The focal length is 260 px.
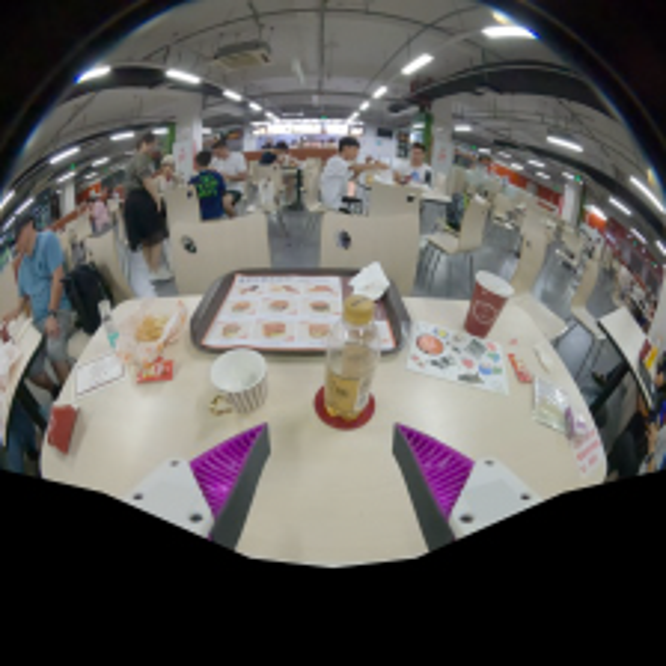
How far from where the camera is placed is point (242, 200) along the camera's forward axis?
280.3cm

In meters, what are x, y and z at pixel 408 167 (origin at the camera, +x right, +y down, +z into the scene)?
(0.839, -1.852, 2.426)

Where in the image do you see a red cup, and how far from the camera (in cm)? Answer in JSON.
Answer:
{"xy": [489, 301], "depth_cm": 44.9}

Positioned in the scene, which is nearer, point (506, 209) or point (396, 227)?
point (396, 227)

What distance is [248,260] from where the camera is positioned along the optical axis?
77.6cm

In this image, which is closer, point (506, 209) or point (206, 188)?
point (206, 188)

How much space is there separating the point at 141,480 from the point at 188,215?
212.2 cm

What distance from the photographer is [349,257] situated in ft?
2.597

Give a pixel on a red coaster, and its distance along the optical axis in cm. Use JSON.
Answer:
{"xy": [346, 423], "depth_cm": 34.7}

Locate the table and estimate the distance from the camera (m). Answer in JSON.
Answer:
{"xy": [328, 506], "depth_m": 0.255}

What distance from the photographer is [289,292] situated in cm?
57.9

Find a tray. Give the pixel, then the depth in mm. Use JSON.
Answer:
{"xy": [292, 310], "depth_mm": 530}

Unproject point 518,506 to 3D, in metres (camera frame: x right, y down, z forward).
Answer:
(0.062, 0.059, 0.053)

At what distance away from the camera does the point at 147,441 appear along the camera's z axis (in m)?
0.282

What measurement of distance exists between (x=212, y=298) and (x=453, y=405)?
0.516m

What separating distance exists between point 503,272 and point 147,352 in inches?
148.22

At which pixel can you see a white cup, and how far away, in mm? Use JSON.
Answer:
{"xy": [236, 379], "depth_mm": 368}

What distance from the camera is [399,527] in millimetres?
232

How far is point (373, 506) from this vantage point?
0.256 meters

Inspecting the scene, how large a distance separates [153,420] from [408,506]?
0.385 m

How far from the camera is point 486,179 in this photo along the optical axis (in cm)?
516.9

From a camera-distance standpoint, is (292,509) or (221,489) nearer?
(221,489)

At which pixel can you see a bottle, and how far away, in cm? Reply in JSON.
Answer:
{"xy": [349, 373], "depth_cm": 27.0}
